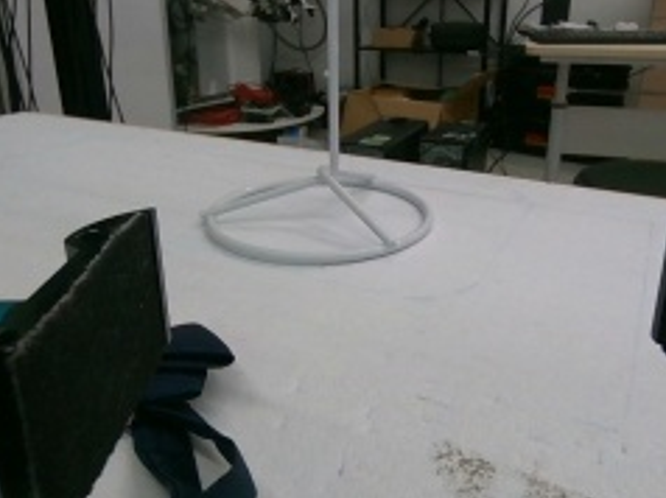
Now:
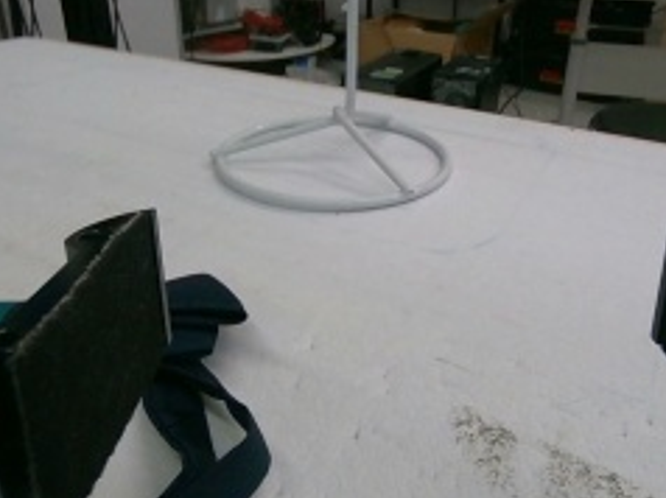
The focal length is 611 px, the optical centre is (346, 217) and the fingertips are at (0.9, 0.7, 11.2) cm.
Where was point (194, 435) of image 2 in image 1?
[183, 474]
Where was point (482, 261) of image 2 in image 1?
[462, 306]
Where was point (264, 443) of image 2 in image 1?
[250, 477]
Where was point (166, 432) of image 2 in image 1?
[155, 470]
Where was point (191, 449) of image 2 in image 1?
[179, 483]
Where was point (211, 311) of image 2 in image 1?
[200, 355]
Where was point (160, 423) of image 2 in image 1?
[150, 463]
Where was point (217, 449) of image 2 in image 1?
[203, 483]
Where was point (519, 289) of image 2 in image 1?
[498, 331]
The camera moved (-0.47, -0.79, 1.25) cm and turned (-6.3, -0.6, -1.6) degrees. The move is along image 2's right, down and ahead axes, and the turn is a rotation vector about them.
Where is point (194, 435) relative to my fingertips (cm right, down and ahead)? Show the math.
Match in image 1: (183, 474)
Lens distortion: small
Corrected for the turn = (183, 474) rotated by (6.3, 0.6, 1.6) degrees = (190, 393)
Disparity in y = 393 − 435 = -42 px
Pixels from centre = 393 − 217 = 176 px
Depth = (focal length × move down − pixels from centre × move ahead) / disparity = (611 × (-0.79) − 176 × 1.25) / (-42) = (-482.69 − 220) / (-42) = -702.69 / (-42) = 16.7 cm
Right of the camera = (x − centre x) × depth / focal length = (194 − 346) × 16.7 / 611 = -4.2 cm
Down from the camera = (y − centre y) × depth / focal length = (435 − 217) × 16.7 / 611 = 6.0 cm
Offset = (right, down, depth) − fingertips = (-4.2, 6.0, 16.7) − (0.9, 0.7, 11.2) = (-5.1, 5.3, 5.5) cm
Between the fingers? no
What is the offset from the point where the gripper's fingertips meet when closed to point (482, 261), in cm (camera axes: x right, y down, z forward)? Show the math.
Match in image 1: (462, 306)
Lens distortion: small
Corrected for the turn = (462, 306) rotated by (6.3, 0.6, 1.6) degrees = (466, 242)
Disparity in y = 242 − 261 = -19 px
Pixels from centre = 242 − 217 = 25 px
Depth = (focal length × move down − pixels from centre × move ahead) / disparity = (611 × (-0.79) − 25 × 1.25) / (-19) = (-482.69 − 31.25) / (-19) = -513.94 / (-19) = 27.0 cm
Right of the camera = (x − centre x) × depth / focal length = (482 − 346) × 27.0 / 611 = 6.0 cm
Down from the camera = (y − centre y) × depth / focal length = (261 − 217) × 27.0 / 611 = 1.9 cm
Offset = (right, down, depth) − fingertips = (6.0, 1.9, 27.0) − (0.9, 0.7, 11.2) = (5.1, 1.2, 15.8) cm
Between the fingers? no
